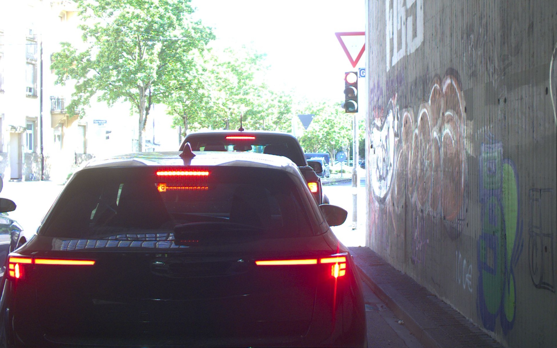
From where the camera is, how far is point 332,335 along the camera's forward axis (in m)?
4.38

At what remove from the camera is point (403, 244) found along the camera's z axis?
12819 mm

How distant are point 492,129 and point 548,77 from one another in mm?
1539

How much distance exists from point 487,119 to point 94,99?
165 feet

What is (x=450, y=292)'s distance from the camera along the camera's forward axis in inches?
382

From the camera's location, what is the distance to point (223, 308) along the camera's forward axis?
431 centimetres

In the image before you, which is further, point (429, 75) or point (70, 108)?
point (70, 108)

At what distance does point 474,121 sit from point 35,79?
52.8 metres

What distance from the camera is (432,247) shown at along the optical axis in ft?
35.3

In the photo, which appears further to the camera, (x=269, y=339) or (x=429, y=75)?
(x=429, y=75)

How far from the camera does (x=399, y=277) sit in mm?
11951

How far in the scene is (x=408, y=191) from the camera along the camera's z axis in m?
12.4

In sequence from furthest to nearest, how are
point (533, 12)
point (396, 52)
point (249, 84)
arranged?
point (249, 84)
point (396, 52)
point (533, 12)

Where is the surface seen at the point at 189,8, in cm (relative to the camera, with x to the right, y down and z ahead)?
(-487, -898, 5553)

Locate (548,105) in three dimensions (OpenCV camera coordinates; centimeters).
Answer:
(175, -41, 640)

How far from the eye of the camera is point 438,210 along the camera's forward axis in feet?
34.0

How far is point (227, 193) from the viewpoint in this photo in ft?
15.5

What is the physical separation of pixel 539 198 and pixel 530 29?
3.88 feet

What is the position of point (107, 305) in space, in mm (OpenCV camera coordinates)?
(-736, 582, 4322)

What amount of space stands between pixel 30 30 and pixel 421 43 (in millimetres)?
49831

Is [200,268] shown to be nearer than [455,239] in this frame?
Yes

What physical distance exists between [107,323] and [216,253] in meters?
0.56

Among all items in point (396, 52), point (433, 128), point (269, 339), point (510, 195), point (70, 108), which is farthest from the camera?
point (70, 108)
